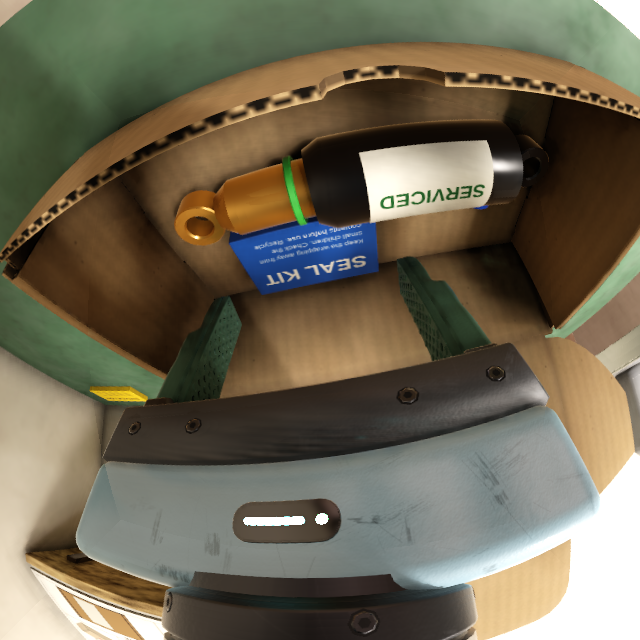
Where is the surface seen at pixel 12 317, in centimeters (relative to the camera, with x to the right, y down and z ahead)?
(-31.0, -0.3, 18.1)

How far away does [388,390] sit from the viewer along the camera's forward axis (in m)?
0.061

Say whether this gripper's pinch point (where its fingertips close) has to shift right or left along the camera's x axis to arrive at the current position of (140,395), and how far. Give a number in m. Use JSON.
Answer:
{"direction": "left", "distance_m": 0.275}

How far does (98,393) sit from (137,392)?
7.5cm

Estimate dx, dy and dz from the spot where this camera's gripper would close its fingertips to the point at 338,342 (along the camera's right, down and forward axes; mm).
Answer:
(14, 27, 21)

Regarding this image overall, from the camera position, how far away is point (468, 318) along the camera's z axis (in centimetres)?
9.2

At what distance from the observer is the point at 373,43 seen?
0.074m

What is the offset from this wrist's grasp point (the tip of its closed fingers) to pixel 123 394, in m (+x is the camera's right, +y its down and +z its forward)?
(-0.297, 0.128, 0.220)

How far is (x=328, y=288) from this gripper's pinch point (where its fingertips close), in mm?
38

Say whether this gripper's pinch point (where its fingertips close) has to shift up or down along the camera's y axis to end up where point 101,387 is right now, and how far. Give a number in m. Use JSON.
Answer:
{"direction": "down", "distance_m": 0.118}

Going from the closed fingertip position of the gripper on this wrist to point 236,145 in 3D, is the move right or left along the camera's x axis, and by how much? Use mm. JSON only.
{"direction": "left", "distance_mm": 33}

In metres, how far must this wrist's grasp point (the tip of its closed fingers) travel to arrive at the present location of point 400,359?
0.062

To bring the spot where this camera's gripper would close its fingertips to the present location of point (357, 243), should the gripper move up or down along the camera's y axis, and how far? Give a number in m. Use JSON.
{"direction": "up", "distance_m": 0.027}

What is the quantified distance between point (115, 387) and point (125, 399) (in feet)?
0.152

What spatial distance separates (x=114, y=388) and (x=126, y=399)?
45mm

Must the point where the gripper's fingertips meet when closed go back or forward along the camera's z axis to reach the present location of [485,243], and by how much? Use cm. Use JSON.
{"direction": "forward", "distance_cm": 2.5}

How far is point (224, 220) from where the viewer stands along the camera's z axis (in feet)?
0.359

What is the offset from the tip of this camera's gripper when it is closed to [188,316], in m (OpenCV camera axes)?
(-0.074, 0.012, 0.009)

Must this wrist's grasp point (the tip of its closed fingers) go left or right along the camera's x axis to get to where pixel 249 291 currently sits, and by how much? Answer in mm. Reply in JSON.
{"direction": "left", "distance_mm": 46}

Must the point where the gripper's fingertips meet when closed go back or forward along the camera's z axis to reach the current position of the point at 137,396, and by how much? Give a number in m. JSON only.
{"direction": "forward", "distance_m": 0.230}
